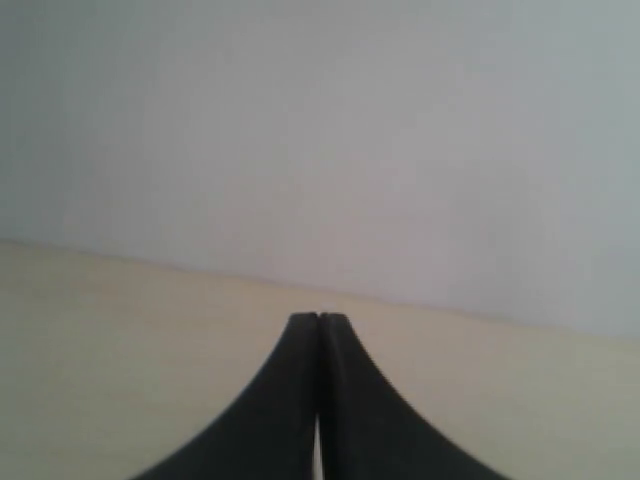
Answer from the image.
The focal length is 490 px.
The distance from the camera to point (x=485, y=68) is 64.1 centimetres.
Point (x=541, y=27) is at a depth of 62.8 centimetres.
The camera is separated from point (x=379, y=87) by 63.7 centimetres.
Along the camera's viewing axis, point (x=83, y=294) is 57.1 centimetres out.
